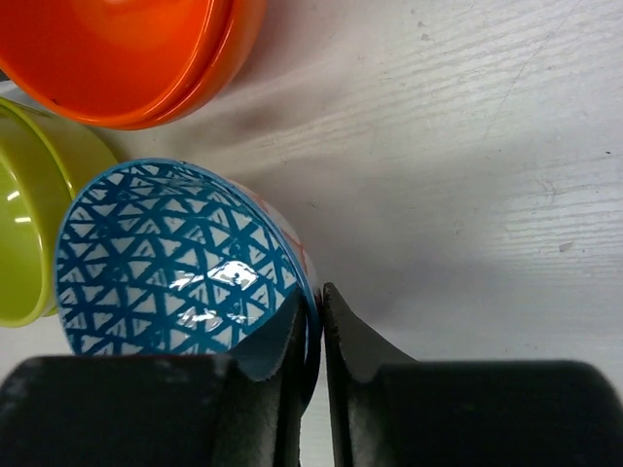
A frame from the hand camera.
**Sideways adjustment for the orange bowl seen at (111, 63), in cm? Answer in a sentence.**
I need to move sideways to line up with the orange bowl seen at (111, 63), and the move is 8.3 centimeters to the left.

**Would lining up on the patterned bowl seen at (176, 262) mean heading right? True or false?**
False

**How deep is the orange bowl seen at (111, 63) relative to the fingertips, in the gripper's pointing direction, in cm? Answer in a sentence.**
The remaining forward travel before the fingers are even with the orange bowl seen at (111, 63) is 7.1 centimeters.

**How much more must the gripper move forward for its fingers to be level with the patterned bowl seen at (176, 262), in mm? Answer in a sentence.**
To be level with the patterned bowl seen at (176, 262), the gripper must still advance 25 millimeters.

